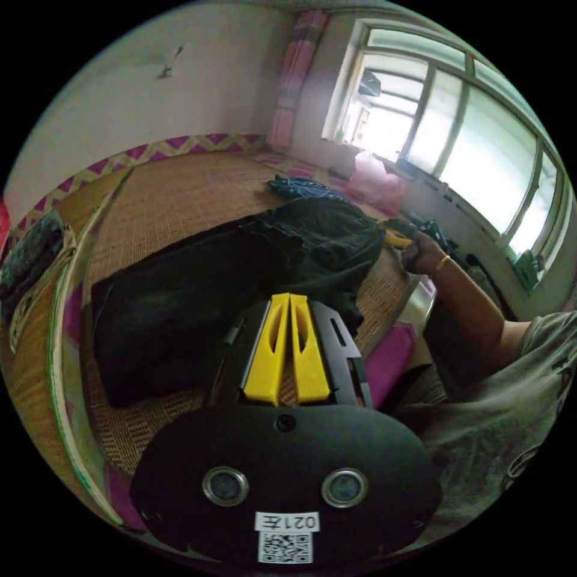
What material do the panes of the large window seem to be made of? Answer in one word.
Glass

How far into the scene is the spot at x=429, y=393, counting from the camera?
About 35.5 centimetres

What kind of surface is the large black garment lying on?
A woven mat

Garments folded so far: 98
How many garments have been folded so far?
98 garments

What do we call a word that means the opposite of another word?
An antonym

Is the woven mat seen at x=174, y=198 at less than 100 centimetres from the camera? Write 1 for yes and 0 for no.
1

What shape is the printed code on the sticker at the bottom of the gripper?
The printed code is square.

